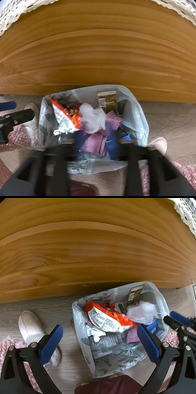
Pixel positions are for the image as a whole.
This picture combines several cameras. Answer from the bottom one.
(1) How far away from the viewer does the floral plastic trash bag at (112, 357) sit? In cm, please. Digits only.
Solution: 22.9
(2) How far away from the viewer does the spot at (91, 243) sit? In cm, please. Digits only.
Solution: 10.3
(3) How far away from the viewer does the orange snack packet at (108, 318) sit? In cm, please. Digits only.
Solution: 21.8
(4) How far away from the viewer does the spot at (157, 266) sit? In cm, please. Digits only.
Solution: 17.7
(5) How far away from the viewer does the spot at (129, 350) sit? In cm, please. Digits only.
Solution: 24.1
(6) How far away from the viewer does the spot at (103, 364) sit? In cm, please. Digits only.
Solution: 21.2
